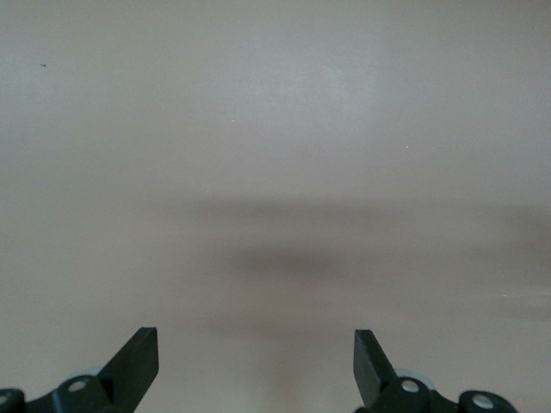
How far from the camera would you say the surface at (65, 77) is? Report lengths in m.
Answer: Close to 0.522 m.
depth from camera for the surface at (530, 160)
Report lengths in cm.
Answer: Maybe 50.8 cm.
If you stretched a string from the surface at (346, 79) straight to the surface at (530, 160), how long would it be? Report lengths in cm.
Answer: Approximately 31.0 cm.
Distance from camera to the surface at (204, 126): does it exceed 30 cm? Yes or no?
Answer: Yes.
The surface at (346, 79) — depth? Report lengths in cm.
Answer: That's 49.9 cm.
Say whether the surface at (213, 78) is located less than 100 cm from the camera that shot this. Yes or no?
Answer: Yes.
